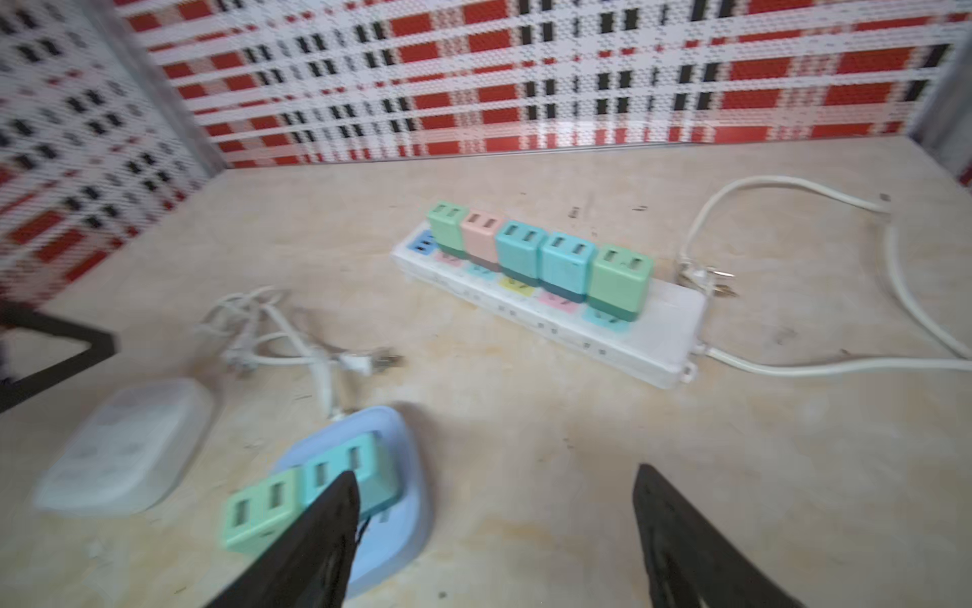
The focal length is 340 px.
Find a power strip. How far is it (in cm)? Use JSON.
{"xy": [646, 347], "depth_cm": 25.1}
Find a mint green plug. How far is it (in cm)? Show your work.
Position in the image: (619, 269)
Endpoints: (608, 313), (629, 249)
Apparent size = √((629 - 608)² + (313 - 249)²) = 67 px
Physical size ≈ 4.9 cm
Distance from the camera = focal length × physical size / apparent size = 340 × 4.9 / 67 = 24.9 cm
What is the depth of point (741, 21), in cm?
42.4
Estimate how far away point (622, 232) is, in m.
0.38
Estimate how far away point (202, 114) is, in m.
0.68
